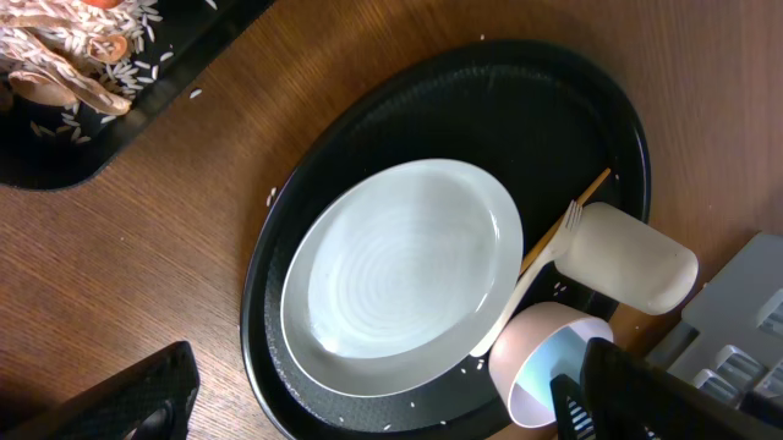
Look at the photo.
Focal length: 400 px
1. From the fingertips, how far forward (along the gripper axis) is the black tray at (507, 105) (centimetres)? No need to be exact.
21 centimeters
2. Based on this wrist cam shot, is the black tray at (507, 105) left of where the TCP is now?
nope
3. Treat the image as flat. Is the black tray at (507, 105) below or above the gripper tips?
above
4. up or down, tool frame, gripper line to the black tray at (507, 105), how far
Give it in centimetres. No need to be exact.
2 centimeters up
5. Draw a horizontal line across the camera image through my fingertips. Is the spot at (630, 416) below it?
yep
